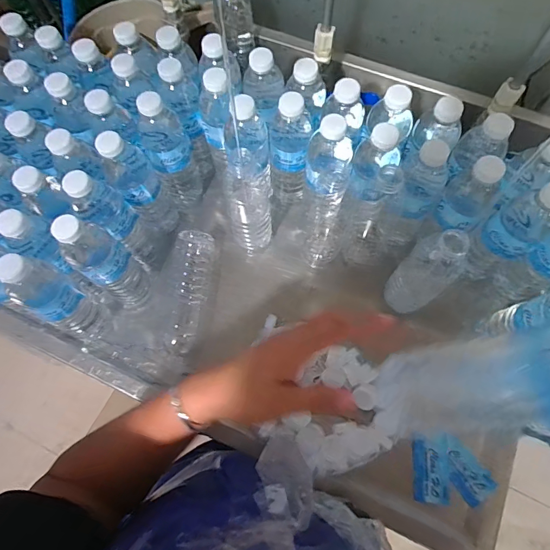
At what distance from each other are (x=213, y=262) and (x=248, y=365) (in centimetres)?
34.7

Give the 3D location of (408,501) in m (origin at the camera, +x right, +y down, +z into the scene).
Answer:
(0.174, 0.297, 0.506)

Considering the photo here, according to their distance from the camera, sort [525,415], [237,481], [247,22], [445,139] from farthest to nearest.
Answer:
[247,22], [445,139], [237,481], [525,415]

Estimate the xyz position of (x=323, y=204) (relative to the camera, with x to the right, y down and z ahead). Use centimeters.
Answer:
(7.3, -10.7, 59.0)

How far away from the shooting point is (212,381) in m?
0.307

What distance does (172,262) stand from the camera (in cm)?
60.1

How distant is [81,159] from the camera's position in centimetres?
52.3

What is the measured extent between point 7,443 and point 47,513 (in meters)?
1.347

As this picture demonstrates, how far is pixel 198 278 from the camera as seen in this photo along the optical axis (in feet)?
1.978

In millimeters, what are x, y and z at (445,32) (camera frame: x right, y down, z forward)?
(272, -388, 618)

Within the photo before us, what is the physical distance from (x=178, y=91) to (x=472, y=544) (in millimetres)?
702

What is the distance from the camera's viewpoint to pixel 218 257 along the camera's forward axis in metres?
0.626

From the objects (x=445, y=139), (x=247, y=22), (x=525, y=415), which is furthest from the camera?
(x=247, y=22)

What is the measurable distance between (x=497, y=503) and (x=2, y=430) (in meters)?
1.532

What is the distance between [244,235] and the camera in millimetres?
596

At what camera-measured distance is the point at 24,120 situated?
0.488 m

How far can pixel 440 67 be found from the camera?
0.670 metres

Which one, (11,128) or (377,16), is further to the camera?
(377,16)

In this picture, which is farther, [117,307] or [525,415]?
[117,307]

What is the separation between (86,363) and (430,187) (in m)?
0.551

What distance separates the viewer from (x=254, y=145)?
1.710 ft

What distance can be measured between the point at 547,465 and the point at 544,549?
0.799ft
